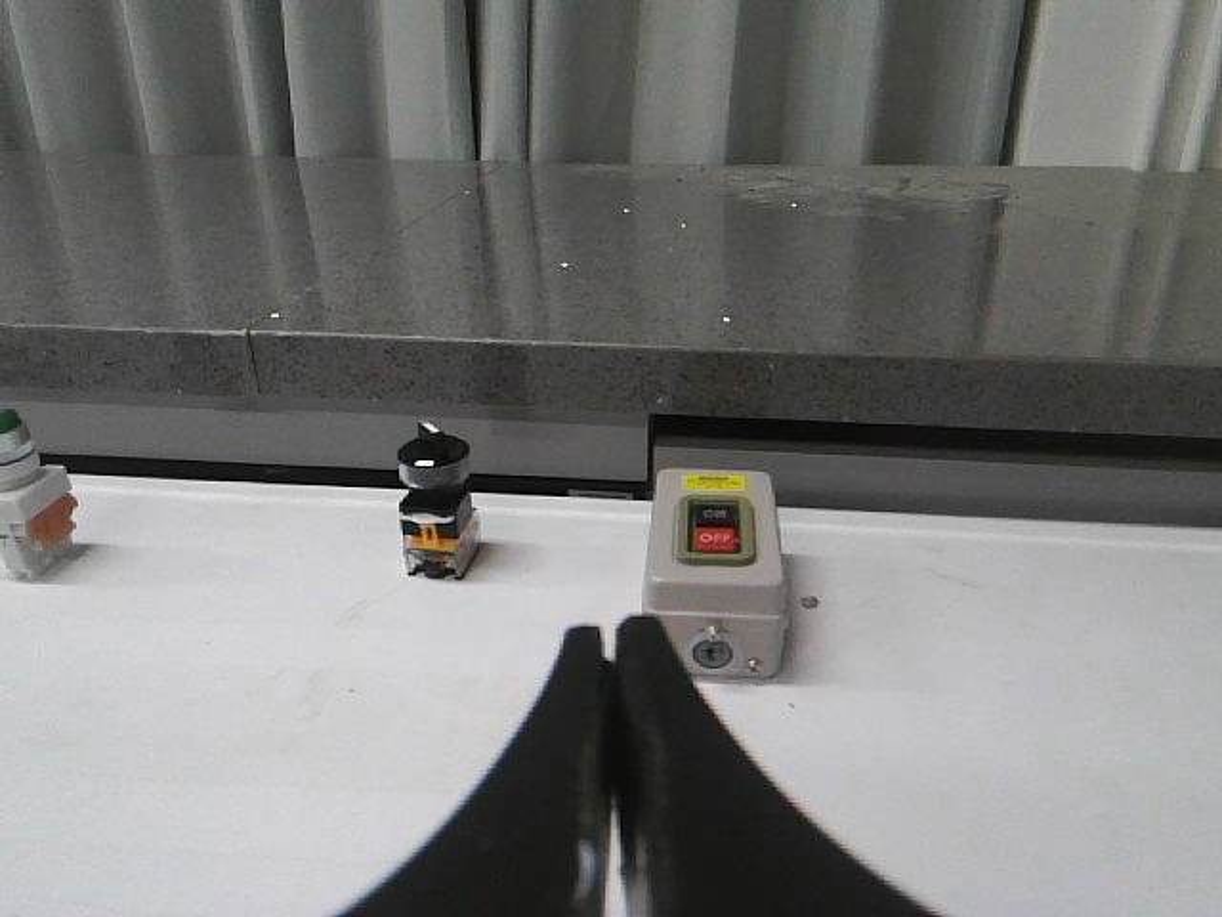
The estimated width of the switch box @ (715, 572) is 2.2 in.
